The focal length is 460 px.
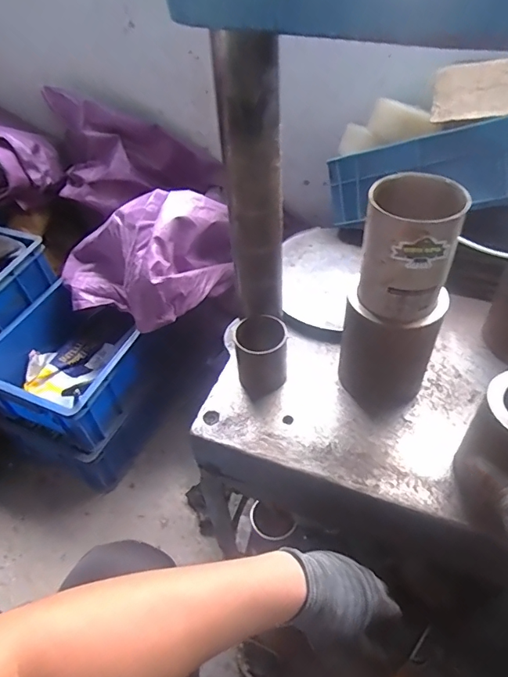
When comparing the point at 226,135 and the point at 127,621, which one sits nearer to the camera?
the point at 127,621

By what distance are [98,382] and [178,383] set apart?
17.1 cm

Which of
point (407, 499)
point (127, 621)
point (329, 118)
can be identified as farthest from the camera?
point (329, 118)

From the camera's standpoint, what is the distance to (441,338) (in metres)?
0.675

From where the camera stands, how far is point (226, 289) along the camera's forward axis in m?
0.948

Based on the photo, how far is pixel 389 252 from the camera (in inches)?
18.15

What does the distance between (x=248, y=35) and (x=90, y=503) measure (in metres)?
0.929

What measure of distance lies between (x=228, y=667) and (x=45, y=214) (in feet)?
3.565

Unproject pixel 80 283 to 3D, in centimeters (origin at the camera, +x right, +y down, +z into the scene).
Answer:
(-38.6, -12.3, 101.5)

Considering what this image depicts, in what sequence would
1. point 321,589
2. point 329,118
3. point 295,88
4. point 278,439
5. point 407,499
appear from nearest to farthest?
point 321,589
point 407,499
point 278,439
point 295,88
point 329,118

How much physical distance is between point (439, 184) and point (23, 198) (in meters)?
0.994

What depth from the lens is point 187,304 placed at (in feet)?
2.836

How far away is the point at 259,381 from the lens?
0.632m

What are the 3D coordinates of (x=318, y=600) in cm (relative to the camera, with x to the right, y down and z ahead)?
(6.0, 24.2, 43.1)

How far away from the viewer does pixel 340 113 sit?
3.167 ft

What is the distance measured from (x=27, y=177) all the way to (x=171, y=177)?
0.355 meters

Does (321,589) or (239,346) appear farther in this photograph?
(239,346)

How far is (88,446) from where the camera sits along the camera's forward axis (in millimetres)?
979

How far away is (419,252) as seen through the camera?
0.443 metres

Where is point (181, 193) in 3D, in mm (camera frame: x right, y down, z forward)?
(-135, -272, 855)

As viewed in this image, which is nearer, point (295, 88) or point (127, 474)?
point (295, 88)

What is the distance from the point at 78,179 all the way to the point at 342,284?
780mm

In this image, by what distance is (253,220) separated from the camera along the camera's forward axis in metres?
0.523
